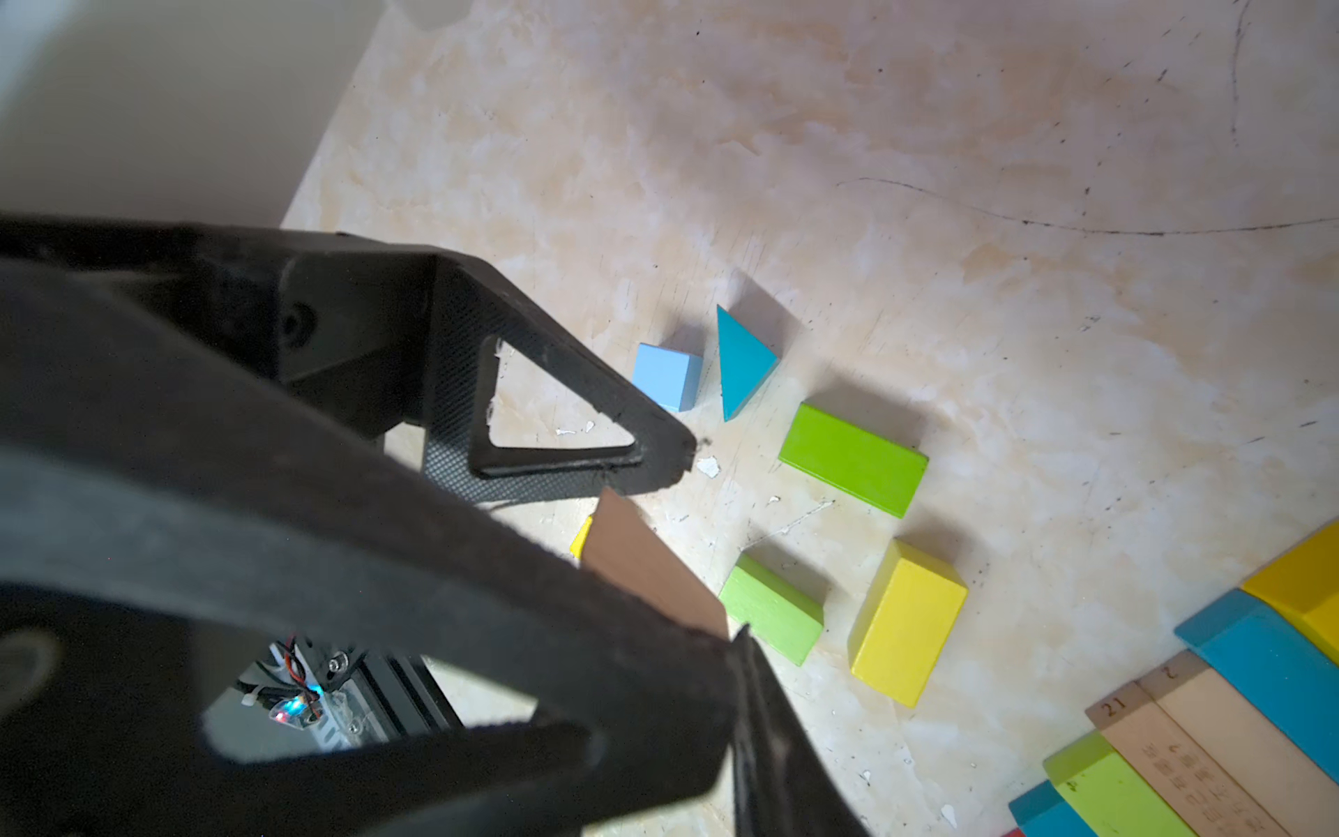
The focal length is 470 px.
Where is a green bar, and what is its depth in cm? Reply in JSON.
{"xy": [867, 466], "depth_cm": 21.8}
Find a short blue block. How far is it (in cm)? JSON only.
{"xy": [667, 373], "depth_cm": 25.1}
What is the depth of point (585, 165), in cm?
29.9
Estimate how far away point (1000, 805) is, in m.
0.228
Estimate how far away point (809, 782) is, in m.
0.061
